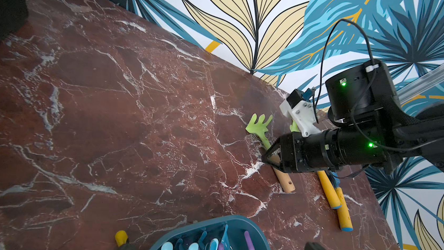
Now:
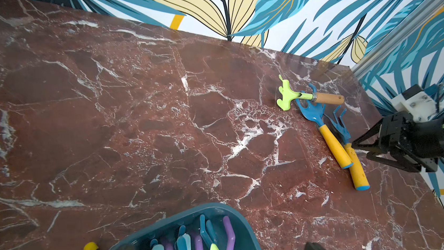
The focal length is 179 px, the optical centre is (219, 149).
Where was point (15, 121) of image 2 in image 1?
[64, 99]
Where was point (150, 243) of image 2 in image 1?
[176, 242]
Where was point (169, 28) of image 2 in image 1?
[204, 49]
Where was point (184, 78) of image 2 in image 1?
[212, 96]
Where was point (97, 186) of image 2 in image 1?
[130, 177]
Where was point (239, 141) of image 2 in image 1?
[253, 165]
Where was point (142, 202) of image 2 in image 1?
[168, 202]
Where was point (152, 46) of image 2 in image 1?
[189, 62]
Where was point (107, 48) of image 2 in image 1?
[152, 53]
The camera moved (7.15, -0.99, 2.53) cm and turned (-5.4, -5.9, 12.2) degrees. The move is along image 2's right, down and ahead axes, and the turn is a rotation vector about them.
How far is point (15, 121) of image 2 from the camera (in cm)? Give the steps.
Same point in image 1: (64, 99)
Lens distortion: small
Without the rotation = (64, 99) rotated by (5.4, 5.9, -12.2) degrees = (83, 116)
Shift in x = 83 - 15 = 68 px
Pixels from centre = 83 - 219 = -136 px
Depth = (focal length * move right - pixels from centre * move ahead) / shift = (179 * 7.15 - (-136) * 2.53) / 68 = (1279.85 - (-344.08)) / 68 = 1623.93 / 68 = 23.9 cm
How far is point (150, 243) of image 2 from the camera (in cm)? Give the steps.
Same point in image 1: (176, 242)
Lens distortion: small, but non-square pixels can throw off triangulation
Depth by eye: about 20.3 cm
